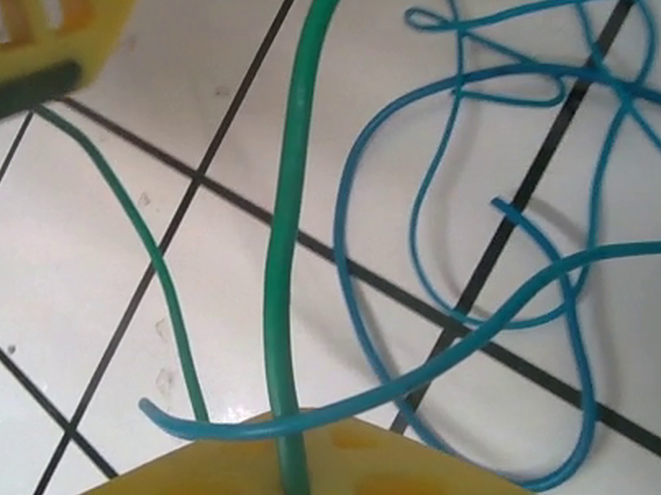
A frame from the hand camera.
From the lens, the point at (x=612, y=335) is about 6.1 in away.
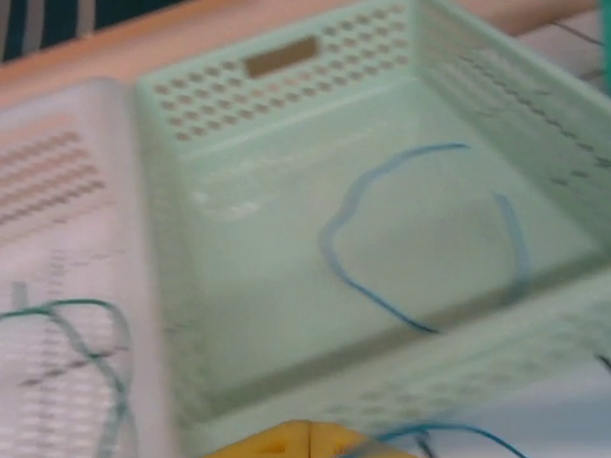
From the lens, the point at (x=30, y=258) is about 16.0 in away.
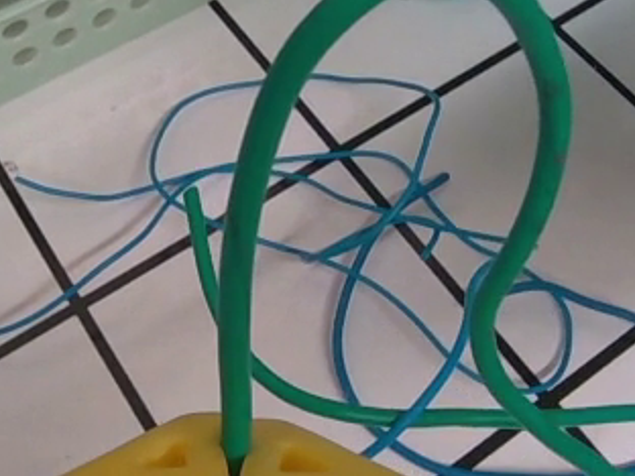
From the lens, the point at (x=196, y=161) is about 10.5 in away.
